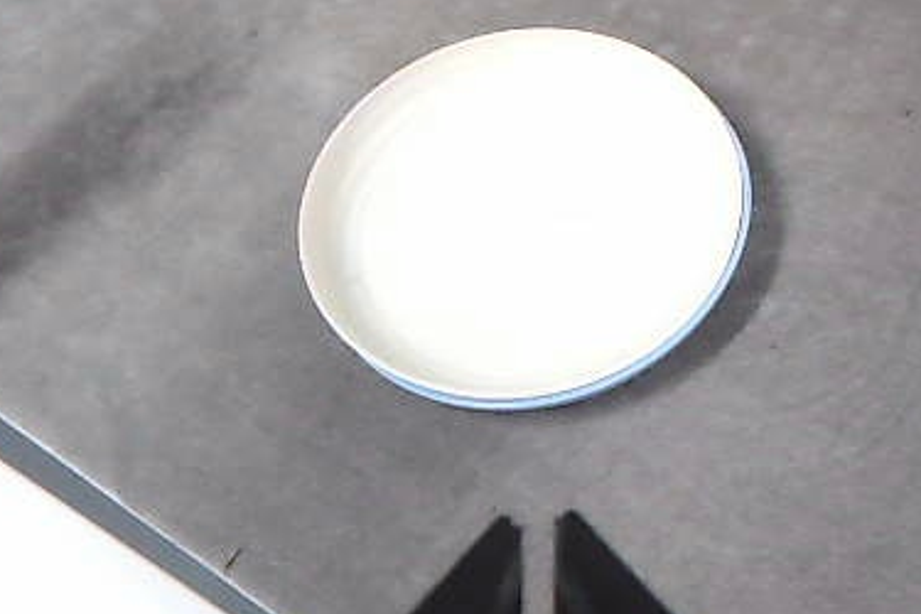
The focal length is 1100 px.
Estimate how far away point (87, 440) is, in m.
0.519
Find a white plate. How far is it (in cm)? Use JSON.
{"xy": [526, 209], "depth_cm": 52.0}
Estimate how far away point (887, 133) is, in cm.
50.5
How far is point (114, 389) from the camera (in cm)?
53.2
